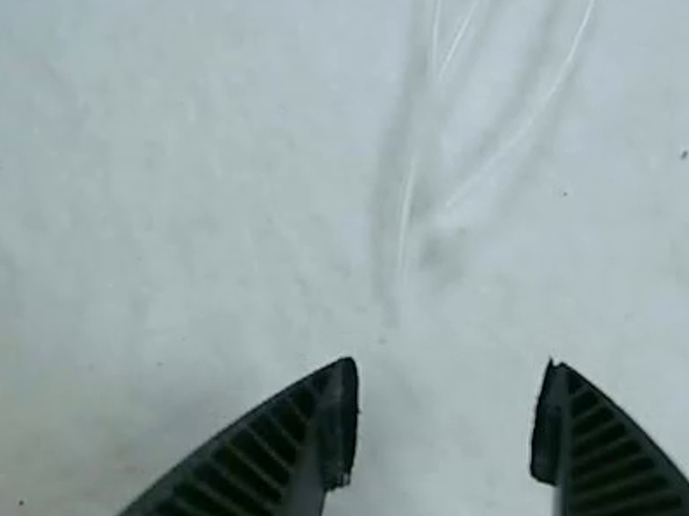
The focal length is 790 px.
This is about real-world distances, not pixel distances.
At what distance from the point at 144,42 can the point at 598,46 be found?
0.121 m

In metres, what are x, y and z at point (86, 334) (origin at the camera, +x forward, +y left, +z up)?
(0.198, 0.063, -0.019)

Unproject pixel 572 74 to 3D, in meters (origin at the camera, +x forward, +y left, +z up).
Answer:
(0.200, -0.058, 0.047)

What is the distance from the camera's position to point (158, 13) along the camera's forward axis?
22.6 centimetres

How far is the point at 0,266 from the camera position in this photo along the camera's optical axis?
208 millimetres

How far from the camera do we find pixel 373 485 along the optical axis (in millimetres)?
174

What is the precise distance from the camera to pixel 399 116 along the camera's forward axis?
204mm

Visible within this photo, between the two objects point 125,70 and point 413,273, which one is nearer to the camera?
point 413,273

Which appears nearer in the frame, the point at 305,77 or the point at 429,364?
the point at 429,364

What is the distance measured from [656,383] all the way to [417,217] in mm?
69

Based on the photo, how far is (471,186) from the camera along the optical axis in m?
0.194

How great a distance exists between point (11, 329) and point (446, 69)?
127 millimetres

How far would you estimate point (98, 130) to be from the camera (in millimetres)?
217

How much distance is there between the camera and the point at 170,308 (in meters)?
0.197

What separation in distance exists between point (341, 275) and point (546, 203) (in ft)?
0.173

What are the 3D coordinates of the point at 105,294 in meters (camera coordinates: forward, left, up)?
(0.200, 0.059, -0.009)

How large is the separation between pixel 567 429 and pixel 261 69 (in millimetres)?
138

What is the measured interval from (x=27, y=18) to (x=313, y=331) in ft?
0.408

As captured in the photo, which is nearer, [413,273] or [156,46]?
[413,273]

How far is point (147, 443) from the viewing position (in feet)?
0.610

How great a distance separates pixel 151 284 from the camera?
19.9cm
